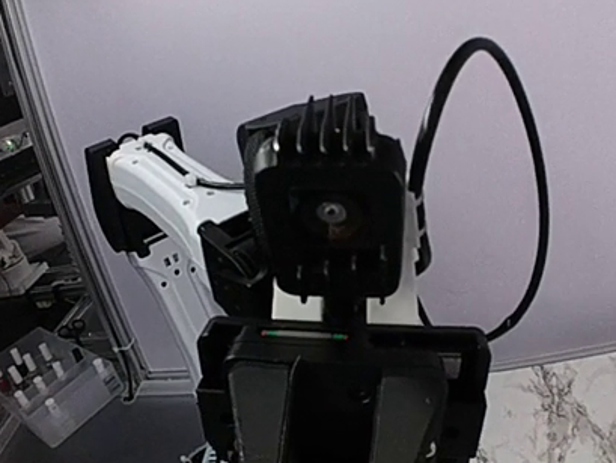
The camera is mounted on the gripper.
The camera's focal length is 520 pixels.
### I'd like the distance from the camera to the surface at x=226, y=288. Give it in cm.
30.5 centimetres

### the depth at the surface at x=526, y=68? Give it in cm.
59.3 centimetres

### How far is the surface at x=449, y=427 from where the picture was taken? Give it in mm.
175 millimetres

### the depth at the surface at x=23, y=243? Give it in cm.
128.9 centimetres

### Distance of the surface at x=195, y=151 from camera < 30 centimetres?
no

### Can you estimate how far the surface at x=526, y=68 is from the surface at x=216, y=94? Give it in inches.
15.6 inches

